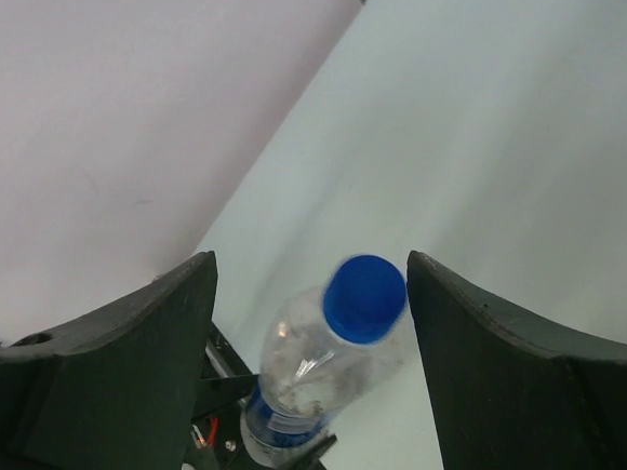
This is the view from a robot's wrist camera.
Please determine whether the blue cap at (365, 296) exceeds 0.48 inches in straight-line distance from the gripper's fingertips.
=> Yes
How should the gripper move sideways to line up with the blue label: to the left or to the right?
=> left
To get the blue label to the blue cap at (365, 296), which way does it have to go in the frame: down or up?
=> up
